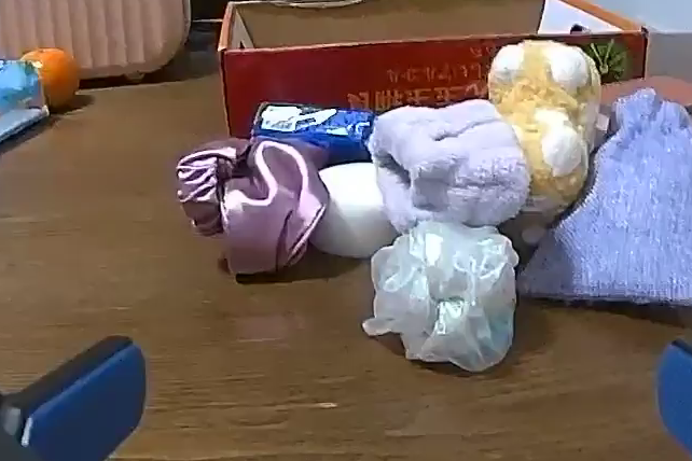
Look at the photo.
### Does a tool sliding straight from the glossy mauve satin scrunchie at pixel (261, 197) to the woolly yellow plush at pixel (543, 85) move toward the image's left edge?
no

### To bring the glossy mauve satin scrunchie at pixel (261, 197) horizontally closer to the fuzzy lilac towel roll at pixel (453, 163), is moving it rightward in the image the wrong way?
no

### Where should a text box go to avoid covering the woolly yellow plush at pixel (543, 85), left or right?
left

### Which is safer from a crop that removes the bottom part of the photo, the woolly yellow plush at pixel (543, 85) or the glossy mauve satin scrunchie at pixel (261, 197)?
the woolly yellow plush

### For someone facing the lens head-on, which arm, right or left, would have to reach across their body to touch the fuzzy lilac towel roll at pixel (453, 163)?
right

